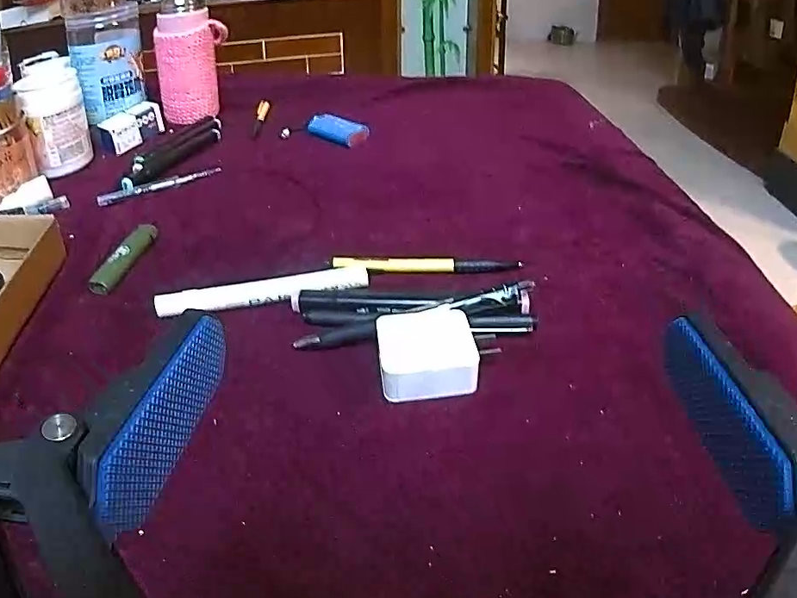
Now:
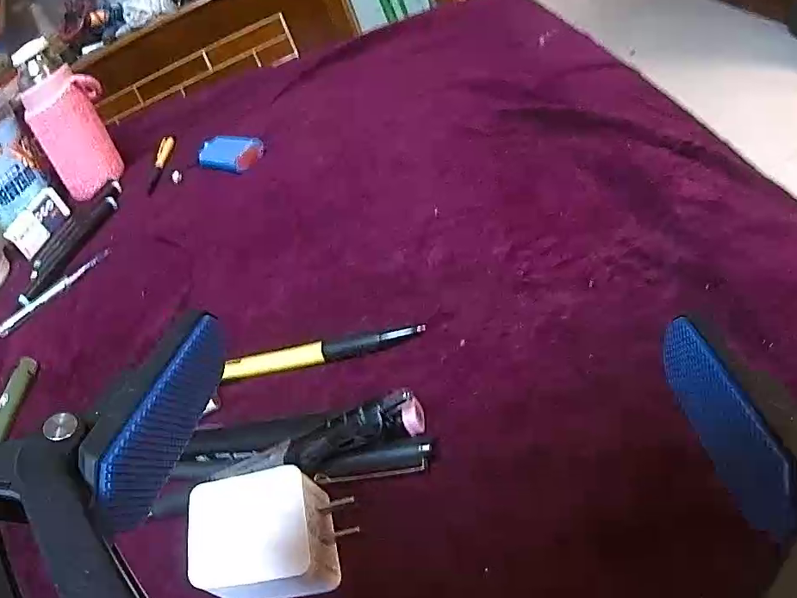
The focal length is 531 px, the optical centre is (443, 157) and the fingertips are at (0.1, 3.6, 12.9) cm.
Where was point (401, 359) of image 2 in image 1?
[504, 280]
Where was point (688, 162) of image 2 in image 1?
[690, 220]
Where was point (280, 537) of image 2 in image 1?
[455, 344]
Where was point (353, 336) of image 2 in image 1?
[476, 260]
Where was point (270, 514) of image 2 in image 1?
[446, 332]
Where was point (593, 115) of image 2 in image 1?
[627, 179]
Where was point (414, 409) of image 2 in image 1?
[527, 298]
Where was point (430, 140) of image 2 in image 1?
[511, 167]
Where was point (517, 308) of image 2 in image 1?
[580, 268]
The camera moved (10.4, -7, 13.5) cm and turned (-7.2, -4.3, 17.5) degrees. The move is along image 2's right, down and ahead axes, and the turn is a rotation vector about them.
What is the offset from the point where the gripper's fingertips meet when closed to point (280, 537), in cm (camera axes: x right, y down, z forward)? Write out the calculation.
Match in image 1: (455, 344)
Lens distortion: too large to triangulate
Estimated depth ~ 13.5 cm
Right of the camera ~ -5.4 cm
Down from the camera ~ 12.4 cm
From the fingertips = (right, down, depth) - fingertips = (-5.4, 12.4, 13.5) - (0.1, 3.6, 12.9) = (-5.5, 8.8, 0.6) cm
Between the fingers? no
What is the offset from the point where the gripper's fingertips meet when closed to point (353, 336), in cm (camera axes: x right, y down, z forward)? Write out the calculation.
Match in image 1: (476, 260)
Lens distortion: small
Without the rotation = (476, 260) rotated by (7.2, 4.3, -17.5) degrees = (534, 173)
Disparity in x = 534 - 353 = 181 px
Pixels from centre = 534 - 443 = 91 px
Depth = (focal length * move right - pixels from centre * move ahead) / disparity = (531 * 10.4 - 91 * 13.5) / 181 = (5522.4 - 1228.5) / 181 = 4293.9 / 181 = 23.7 cm
Right of the camera ~ -4.2 cm
Down from the camera ~ 8.4 cm
From the fingertips = (right, down, depth) - fingertips = (-4.2, 8.4, 23.7) - (0.1, 3.6, 12.9) = (-4.3, 4.8, 10.8) cm
Between the fingers? no
